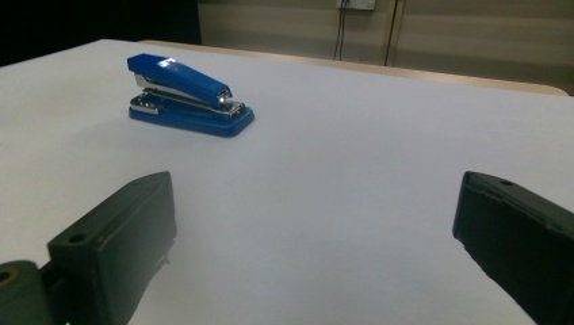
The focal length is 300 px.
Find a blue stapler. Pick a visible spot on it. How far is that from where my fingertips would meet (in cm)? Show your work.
Where the fingertips would meet: at (309, 179), depth: about 11.2 cm
Blue stapler: at (184, 100), depth: about 29.1 cm
Forward = object depth - fingertip depth = 29.1 - 11.2 = 17.9 cm
Right of the fingertips: about -11.0 cm
Down from the fingertips: about -6.7 cm
Total distance = sqrt(forward^2 + right^2 + down^2) = sqrt(17.9^2 + (-11.0)^2 + (-6.7)^2) = 22.1 cm
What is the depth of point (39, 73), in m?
0.441
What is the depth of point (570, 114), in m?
0.292
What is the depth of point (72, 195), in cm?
21.6
